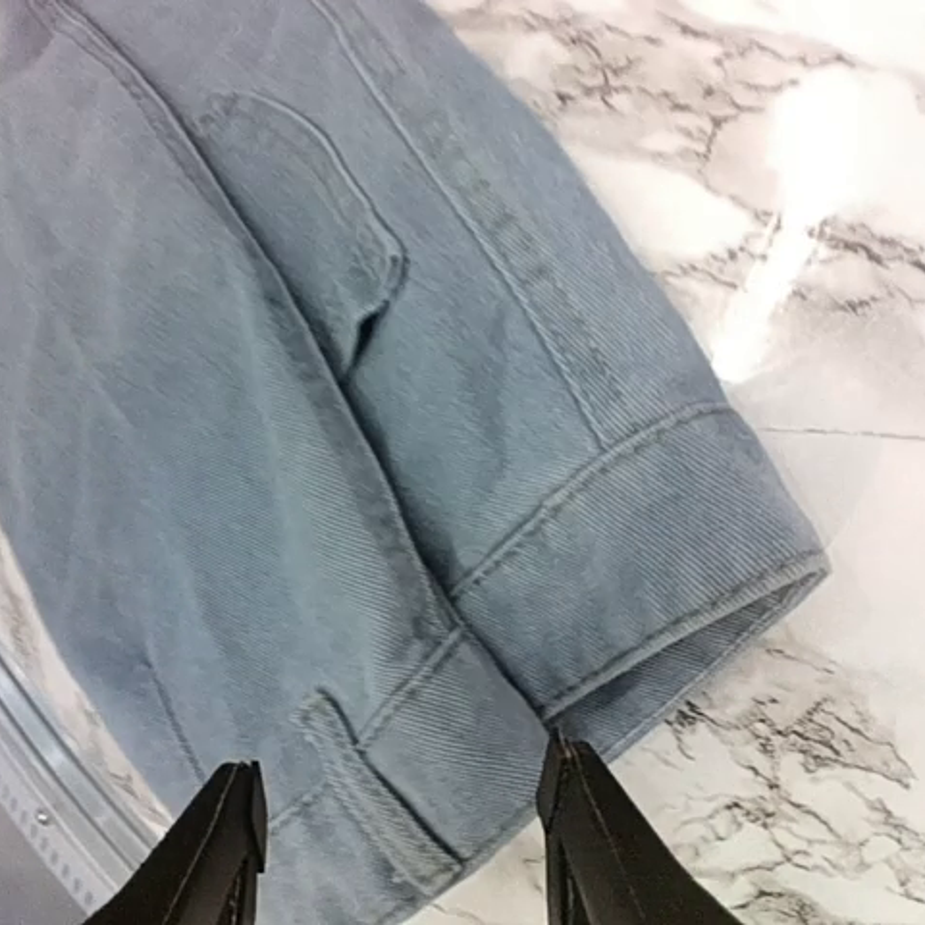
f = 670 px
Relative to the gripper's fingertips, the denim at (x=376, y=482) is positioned 0 cm left, 1 cm up and 8 cm forward.
